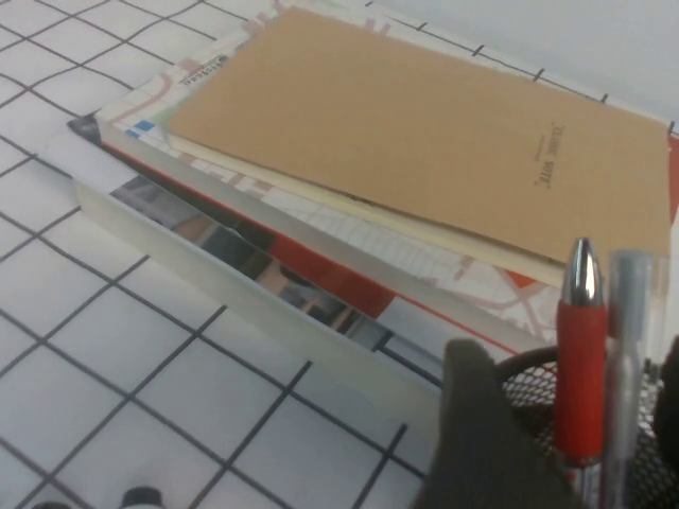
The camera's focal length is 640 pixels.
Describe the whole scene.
A stack of books topped by a plain brown notebook lies on a white surface with a black grid pattern. At the lower right, a red pen with a silver tip and a clear, pale pen stand in a dark mesh holder, near blurry black shapes that may be gripper fingers. Small dark objects are partly visible at the bottom left edge.
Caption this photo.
A stack of books and pens in a mesh holder on a grid-patterned surface.
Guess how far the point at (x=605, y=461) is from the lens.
16.8 centimetres
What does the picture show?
It shows a brown-covered notebook on top of thicker books, with a red pen and a clear one standing in a dark mesh holder in front.
